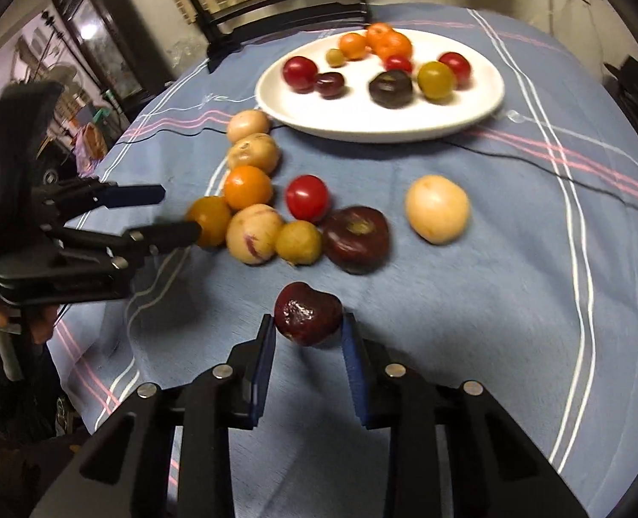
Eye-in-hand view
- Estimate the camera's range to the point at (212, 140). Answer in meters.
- 0.262 meters
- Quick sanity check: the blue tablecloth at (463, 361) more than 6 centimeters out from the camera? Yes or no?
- yes
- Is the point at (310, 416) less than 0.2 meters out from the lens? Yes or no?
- yes
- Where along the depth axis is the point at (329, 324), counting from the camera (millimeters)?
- 114 millimeters
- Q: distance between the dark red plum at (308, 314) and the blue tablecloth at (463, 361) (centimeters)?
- 8.5 centimeters
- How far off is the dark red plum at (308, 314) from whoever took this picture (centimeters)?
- 11.3 centimeters
